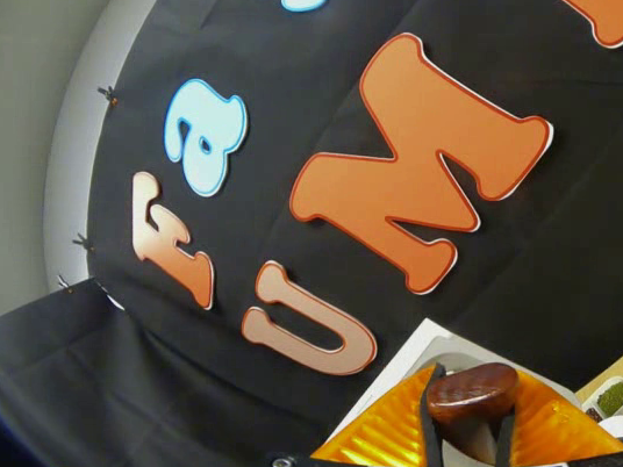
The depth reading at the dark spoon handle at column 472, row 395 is 0.090 meters.
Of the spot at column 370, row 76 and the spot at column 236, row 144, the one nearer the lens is the spot at column 370, row 76.
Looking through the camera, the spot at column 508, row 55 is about 0.427 meters away.
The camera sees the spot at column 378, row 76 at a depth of 0.527 meters.
